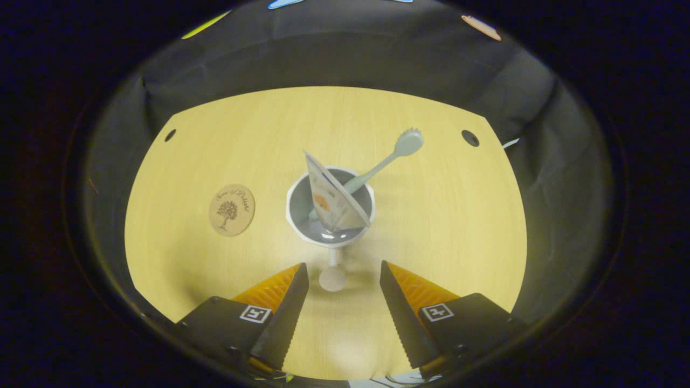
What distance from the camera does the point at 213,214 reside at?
0.214 meters

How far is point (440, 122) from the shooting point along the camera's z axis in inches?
12.89

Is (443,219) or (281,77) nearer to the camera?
(443,219)

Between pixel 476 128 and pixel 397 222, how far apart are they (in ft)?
1.321

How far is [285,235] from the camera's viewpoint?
0.216 m

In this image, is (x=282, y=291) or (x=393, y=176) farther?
(x=393, y=176)

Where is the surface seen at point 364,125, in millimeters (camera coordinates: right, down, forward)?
(34, -158, 302)

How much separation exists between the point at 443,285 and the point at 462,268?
46 millimetres

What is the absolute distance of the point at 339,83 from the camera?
1.215ft

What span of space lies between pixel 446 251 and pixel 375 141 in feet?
0.782

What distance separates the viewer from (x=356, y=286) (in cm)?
19.6

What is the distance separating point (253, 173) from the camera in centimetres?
24.9

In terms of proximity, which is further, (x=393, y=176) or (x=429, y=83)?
(x=429, y=83)

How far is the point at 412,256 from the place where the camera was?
21.5cm

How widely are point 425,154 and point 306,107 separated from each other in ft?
0.870

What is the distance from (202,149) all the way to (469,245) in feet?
1.822

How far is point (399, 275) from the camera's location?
0.117 metres

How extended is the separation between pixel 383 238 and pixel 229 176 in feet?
0.885

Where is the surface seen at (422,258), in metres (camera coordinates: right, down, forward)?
(0.108, 0.096, 0.214)

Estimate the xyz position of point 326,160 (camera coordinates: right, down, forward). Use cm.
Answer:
(-3.0, -6.8, 26.7)

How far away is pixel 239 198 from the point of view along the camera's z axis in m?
0.227

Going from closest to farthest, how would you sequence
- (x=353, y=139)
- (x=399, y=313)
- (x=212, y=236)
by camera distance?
(x=399, y=313)
(x=212, y=236)
(x=353, y=139)

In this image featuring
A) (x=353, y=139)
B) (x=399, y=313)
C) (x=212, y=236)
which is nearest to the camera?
(x=399, y=313)
